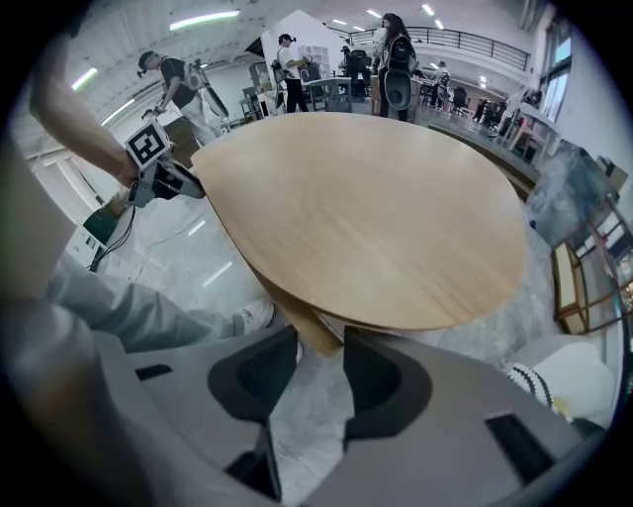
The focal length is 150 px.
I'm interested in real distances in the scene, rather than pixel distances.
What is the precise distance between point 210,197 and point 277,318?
0.468 m

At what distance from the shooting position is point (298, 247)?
9.9 cm

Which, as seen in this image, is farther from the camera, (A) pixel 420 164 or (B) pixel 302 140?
(B) pixel 302 140

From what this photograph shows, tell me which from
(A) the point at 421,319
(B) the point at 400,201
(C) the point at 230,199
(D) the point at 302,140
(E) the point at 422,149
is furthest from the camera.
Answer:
(D) the point at 302,140

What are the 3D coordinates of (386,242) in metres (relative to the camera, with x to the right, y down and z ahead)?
(0.044, -0.008, 0.095)

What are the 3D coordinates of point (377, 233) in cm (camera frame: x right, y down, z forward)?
(4.0, -1.5, 9.9)

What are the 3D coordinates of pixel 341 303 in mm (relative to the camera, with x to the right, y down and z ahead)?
(12, 26, 77)

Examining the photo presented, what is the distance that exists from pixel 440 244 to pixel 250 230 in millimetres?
143

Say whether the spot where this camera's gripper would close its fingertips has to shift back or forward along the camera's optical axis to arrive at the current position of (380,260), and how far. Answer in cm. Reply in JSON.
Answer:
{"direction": "back", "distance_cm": 1.9}

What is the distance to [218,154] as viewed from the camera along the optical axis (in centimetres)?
28.9

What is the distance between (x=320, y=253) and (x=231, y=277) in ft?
2.185

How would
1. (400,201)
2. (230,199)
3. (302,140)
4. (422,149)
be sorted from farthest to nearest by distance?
(302,140), (422,149), (230,199), (400,201)

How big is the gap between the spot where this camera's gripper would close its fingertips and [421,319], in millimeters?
75

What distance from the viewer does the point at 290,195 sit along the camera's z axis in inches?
5.25

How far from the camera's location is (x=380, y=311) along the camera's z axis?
8.6 centimetres

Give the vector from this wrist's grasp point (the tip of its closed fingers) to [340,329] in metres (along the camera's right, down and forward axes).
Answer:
(0.076, 0.194, 0.354)

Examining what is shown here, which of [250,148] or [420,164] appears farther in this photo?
[250,148]

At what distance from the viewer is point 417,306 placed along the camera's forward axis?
0.233ft

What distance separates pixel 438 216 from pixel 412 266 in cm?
6.0

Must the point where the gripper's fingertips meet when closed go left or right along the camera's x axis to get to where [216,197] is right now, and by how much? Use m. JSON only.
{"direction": "left", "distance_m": 0.119}

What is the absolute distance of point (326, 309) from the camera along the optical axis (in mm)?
76

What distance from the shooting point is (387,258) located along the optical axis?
3.45 inches

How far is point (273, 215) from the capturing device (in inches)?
4.72

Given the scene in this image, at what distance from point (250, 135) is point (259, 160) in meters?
0.290

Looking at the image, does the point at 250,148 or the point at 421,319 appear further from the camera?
the point at 250,148

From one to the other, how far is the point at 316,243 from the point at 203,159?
44.4cm

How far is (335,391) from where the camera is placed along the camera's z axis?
1.166 ft
